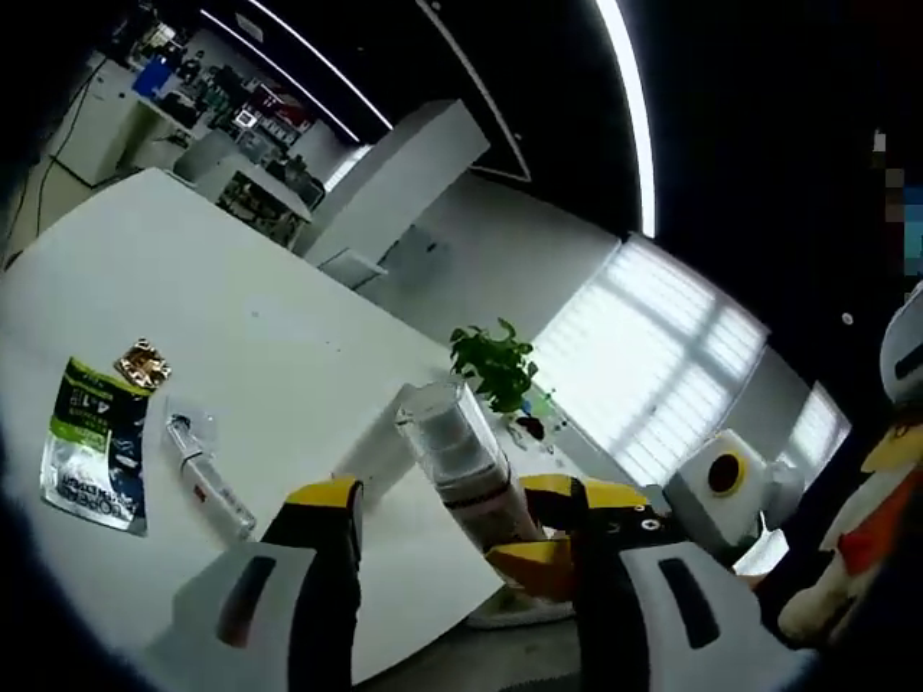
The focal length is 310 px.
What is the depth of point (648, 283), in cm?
248.4
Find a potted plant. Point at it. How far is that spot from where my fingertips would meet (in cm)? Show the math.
Where the fingertips would meet: at (462, 462), depth: about 12.4 cm
Potted plant: at (498, 361), depth: about 110.8 cm
Forward = object depth - fingertip depth = 110.8 - 12.4 = 98.4 cm
Right of the fingertips: about 11.1 cm
Down from the fingertips: about 0.7 cm
Distance = sqrt(forward^2 + right^2 + down^2) = sqrt(98.4^2 + 11.1^2 + 0.7^2) = 99.0 cm
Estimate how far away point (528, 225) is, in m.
3.187
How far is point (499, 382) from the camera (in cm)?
109.6
